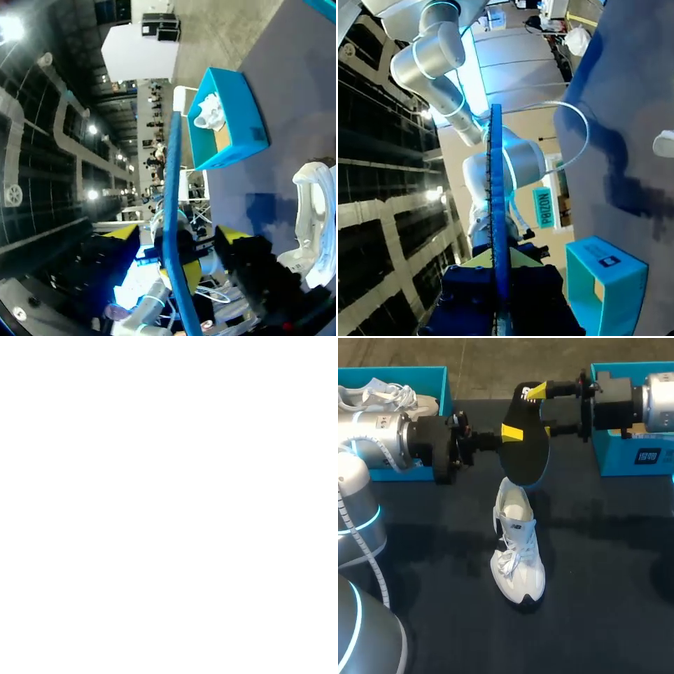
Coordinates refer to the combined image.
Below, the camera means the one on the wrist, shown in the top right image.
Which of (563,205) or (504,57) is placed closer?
(563,205)

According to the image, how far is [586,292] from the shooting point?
0.605 m

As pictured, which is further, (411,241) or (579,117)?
(411,241)

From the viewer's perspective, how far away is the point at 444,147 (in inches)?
86.79

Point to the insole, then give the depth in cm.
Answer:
(496, 194), 8.5 cm

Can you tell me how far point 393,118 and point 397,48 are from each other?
2.844 meters

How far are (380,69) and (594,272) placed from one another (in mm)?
6373

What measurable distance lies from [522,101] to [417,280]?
19.009 ft

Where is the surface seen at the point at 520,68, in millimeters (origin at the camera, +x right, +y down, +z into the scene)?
(205, -1410, 2214)

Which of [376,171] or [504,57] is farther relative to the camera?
[376,171]

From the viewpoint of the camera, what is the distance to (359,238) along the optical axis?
289.8 cm

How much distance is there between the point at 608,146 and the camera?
0.483 meters

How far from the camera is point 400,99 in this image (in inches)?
196.42

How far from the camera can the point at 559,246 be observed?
7.881 ft

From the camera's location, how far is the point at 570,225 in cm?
170.9

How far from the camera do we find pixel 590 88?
1.641 ft

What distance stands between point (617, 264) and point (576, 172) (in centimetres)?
51.0

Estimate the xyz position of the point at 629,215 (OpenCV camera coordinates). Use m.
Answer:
(0.350, 0.125, 0.400)
